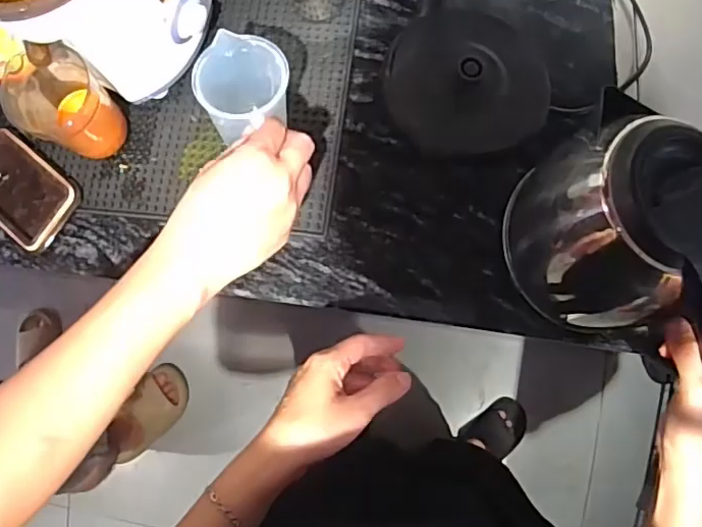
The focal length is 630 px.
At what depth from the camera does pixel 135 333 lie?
0.360 m

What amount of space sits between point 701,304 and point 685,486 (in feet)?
0.439

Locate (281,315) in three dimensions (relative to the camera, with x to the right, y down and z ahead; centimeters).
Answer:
(-16.2, 12.1, 144.4)

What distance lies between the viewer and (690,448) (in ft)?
1.231

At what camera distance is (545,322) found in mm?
528

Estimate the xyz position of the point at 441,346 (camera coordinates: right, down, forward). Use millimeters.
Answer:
(201, 182, 1367)

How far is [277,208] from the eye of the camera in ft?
1.316

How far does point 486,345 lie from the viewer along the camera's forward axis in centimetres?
136.7

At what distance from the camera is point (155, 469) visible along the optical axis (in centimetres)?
136.5

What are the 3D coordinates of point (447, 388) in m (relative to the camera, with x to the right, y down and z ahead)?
(0.219, 0.277, 1.376)

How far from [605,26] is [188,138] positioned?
44.0cm

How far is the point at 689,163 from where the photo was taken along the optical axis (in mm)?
332

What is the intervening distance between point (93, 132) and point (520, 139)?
1.301ft

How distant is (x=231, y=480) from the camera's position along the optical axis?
0.373m

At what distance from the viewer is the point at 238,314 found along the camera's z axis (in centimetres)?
144.2

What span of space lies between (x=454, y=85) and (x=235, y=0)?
0.778ft
